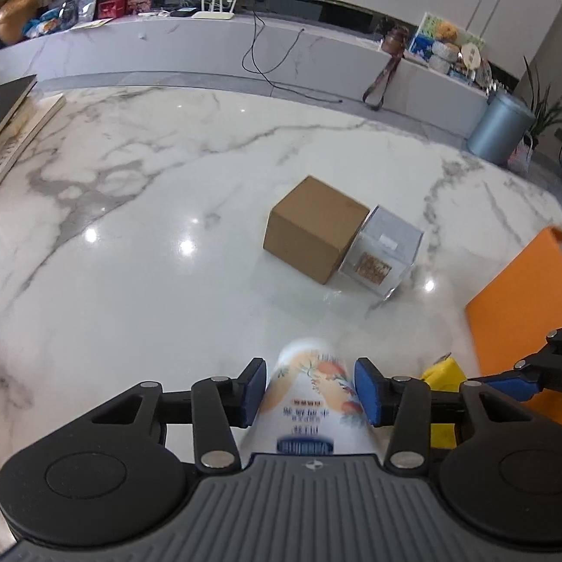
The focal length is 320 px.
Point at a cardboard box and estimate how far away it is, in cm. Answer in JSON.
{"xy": [313, 225], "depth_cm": 22.4}
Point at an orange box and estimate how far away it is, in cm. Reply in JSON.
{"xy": [560, 282], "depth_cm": 17.3}
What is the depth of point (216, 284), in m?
0.232
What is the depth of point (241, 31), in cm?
112.5
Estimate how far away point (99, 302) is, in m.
0.198
